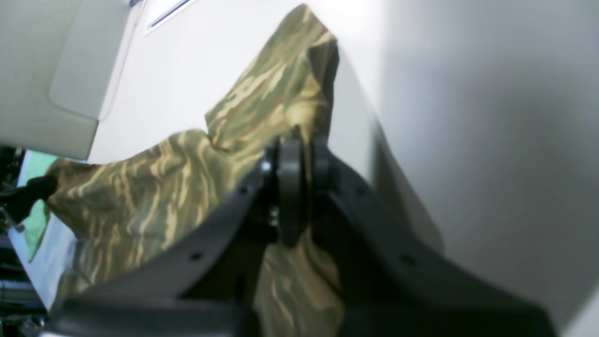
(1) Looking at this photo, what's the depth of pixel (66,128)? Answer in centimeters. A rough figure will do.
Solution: About 58 centimeters from the camera.
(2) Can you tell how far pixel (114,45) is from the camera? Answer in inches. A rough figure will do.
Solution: It's about 25 inches away.
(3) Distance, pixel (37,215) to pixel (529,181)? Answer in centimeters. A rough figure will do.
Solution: 113 centimeters
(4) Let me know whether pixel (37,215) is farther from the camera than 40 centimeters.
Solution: yep
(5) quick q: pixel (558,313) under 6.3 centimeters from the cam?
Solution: nope
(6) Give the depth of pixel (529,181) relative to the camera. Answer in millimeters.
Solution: 141 millimeters, roughly.
